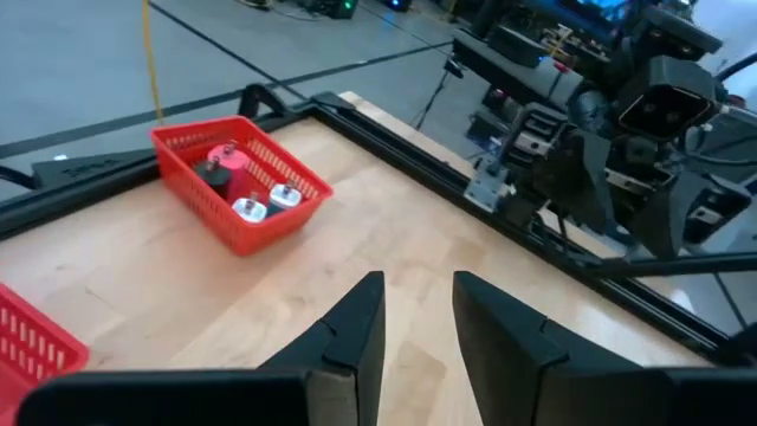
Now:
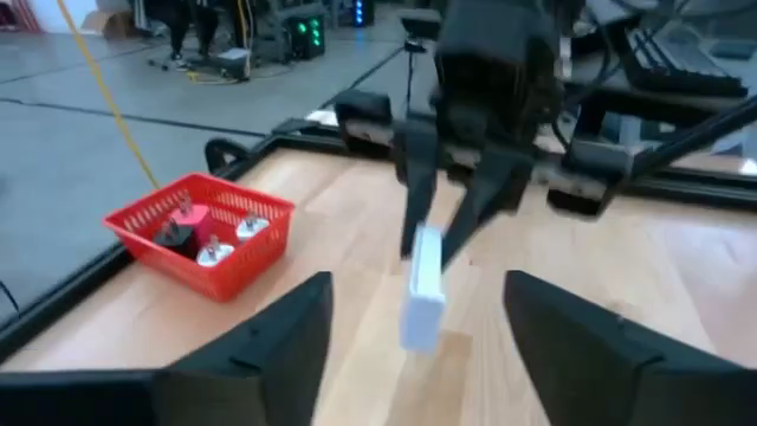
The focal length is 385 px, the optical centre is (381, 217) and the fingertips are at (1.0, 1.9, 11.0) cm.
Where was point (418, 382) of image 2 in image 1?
[396, 392]
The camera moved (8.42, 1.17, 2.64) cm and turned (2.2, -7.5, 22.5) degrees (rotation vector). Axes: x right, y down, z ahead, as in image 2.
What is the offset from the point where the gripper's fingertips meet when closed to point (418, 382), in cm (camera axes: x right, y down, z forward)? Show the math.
Same point in image 1: (396, 392)
Lens distortion: small
Corrected for the turn = (396, 392) rotated by (-2.2, 7.5, -22.5) degrees = (519, 385)
Shift in x = 519 - 418 = 101 px
Pixels from centre = 519 - 381 = 138 px
Depth = (focal length * move right - pixels from centre * move ahead) / shift = (385 * 8.42 - 138 * 2.64) / 101 = (3241.7 - 364.32) / 101 = 2877.38 / 101 = 28.5 cm
Right of the camera = (x - centre x) * depth / focal length = (418 - 381) * 28.5 / 385 = 2.7 cm
Down from the camera = (y - centre y) * depth / focal length = (382 - 217) * 28.5 / 385 = 12.2 cm
Offset = (right, down, depth) - fingertips = (2.7, 12.2, 28.5) - (1.0, 1.9, 11.0) = (1.7, 10.3, 17.5) cm
Between the fingers? no
